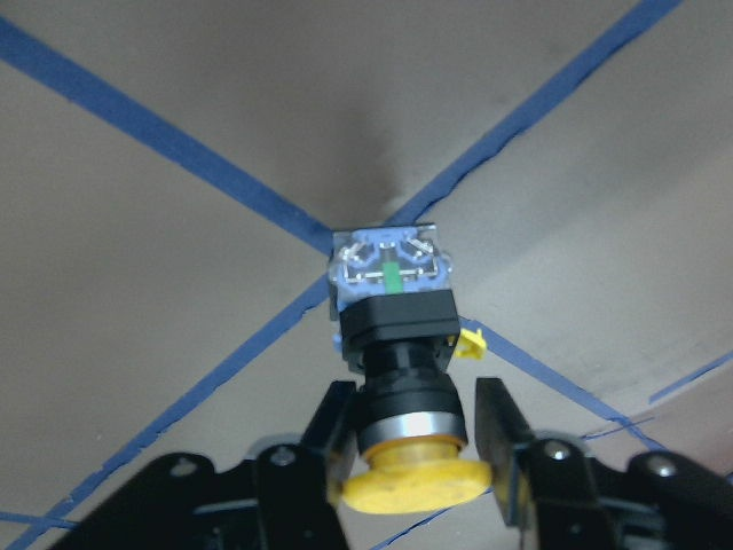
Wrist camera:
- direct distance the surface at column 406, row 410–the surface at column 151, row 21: 0.115 metres
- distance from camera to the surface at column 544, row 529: 0.079 metres
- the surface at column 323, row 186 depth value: 0.176 metres
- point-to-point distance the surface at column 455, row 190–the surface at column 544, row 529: 0.128 metres
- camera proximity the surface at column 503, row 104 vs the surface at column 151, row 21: the surface at column 151, row 21
